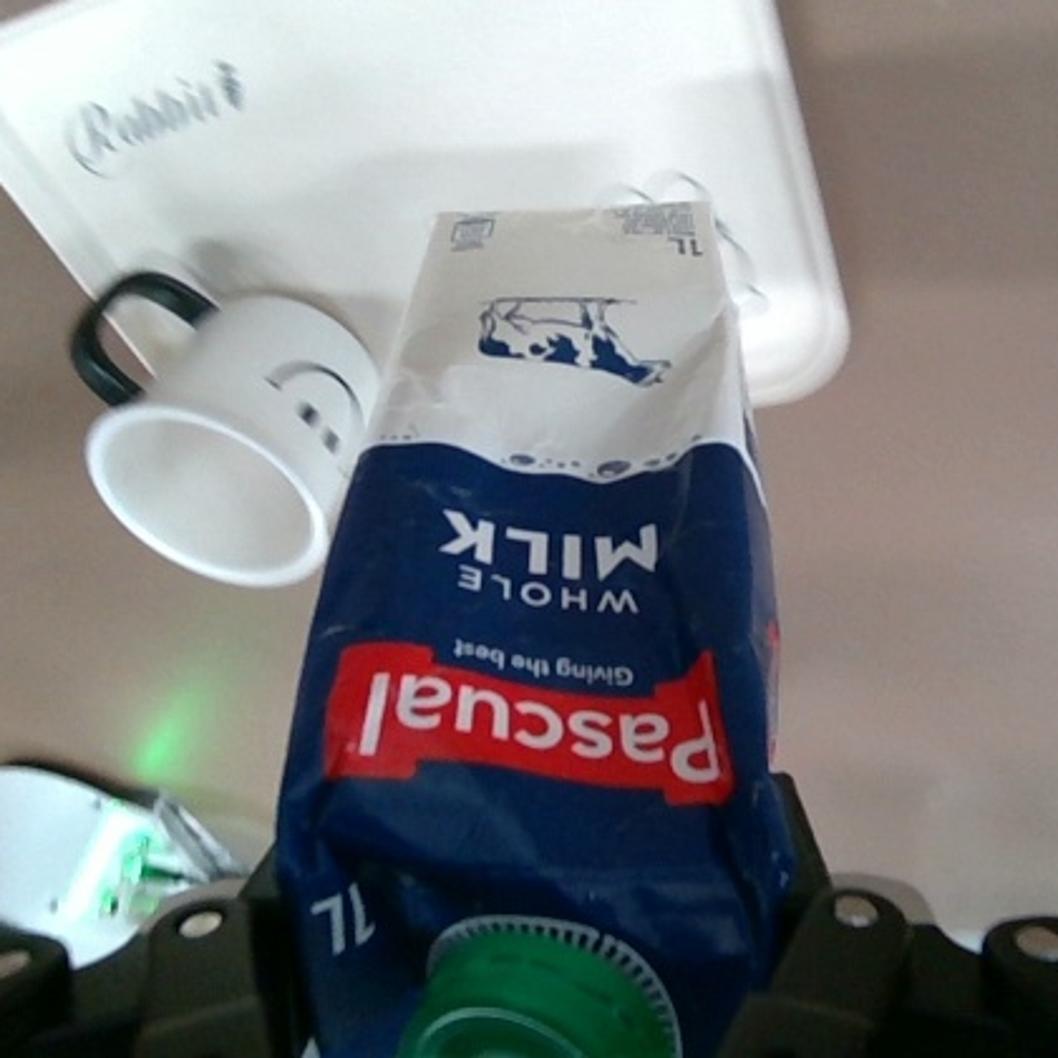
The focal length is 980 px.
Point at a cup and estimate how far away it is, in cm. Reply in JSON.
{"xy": [222, 459], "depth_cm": 41.3}
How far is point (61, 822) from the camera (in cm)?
76.4
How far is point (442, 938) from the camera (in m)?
0.114
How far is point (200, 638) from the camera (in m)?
0.627
